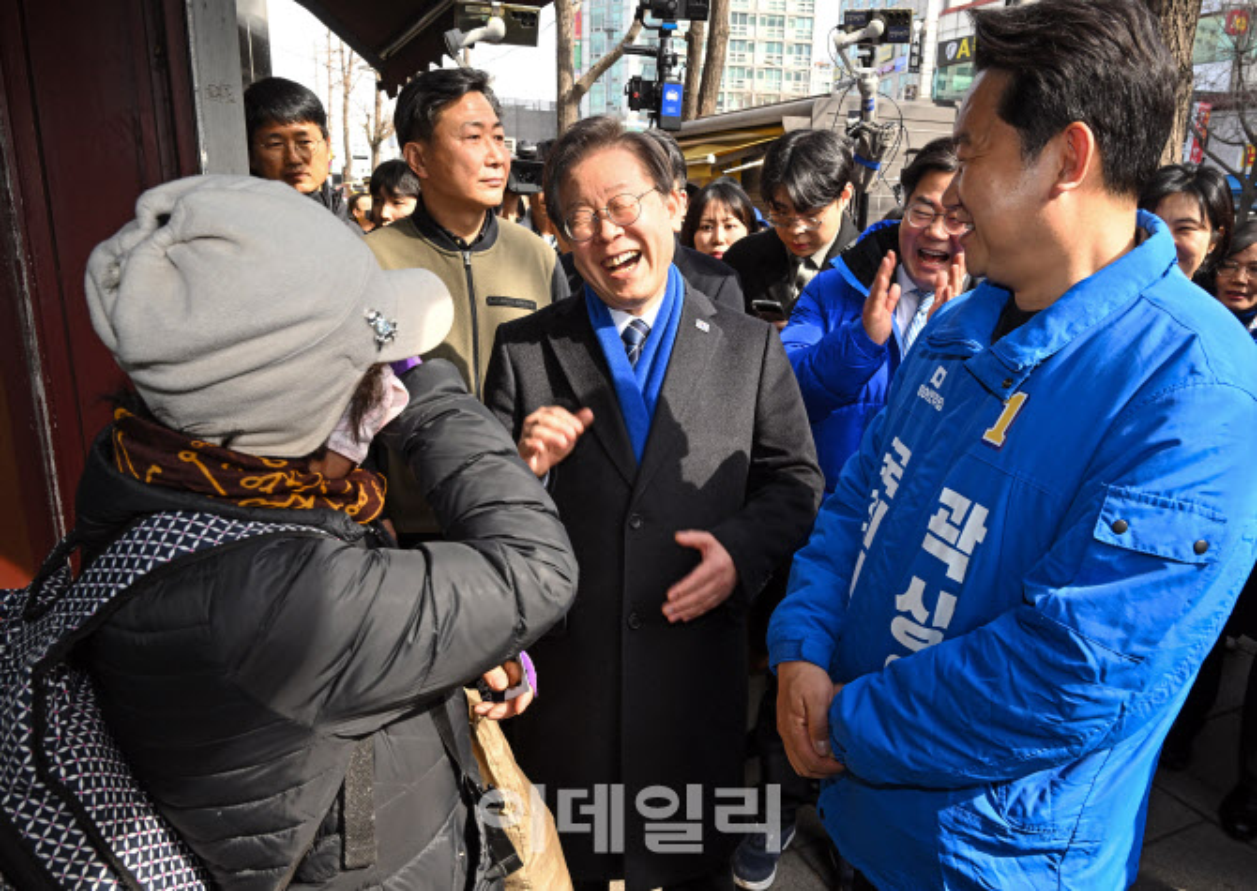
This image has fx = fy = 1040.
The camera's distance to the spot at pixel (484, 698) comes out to 1.13m.
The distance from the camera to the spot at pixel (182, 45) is 1.53m.
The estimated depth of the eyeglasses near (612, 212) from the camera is 1.31m.
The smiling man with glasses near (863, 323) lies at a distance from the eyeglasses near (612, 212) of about 0.44m.
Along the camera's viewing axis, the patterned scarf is 0.83m out.
